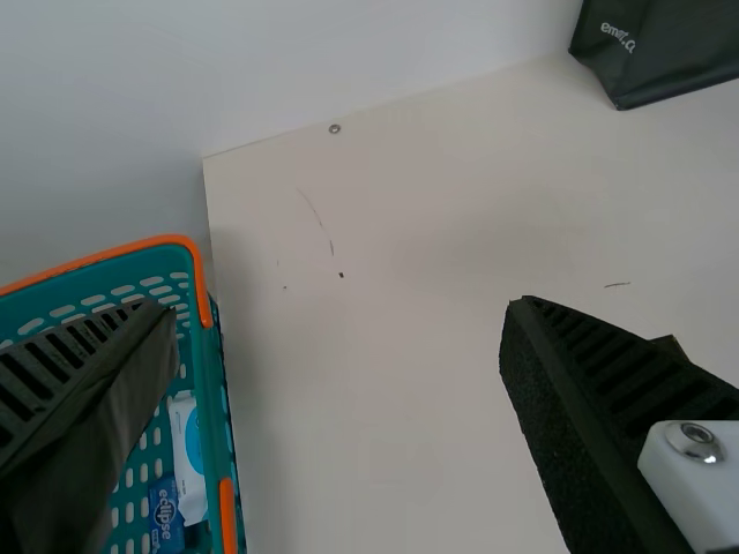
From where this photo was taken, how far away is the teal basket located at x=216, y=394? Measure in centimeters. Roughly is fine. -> Roughly 37 cm from the viewpoint.
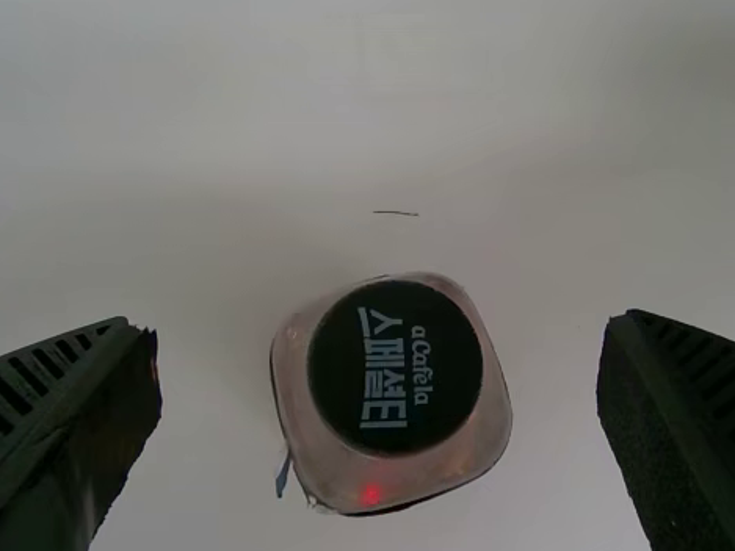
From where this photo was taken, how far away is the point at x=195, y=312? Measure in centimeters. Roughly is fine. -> Roughly 31 cm from the viewpoint.
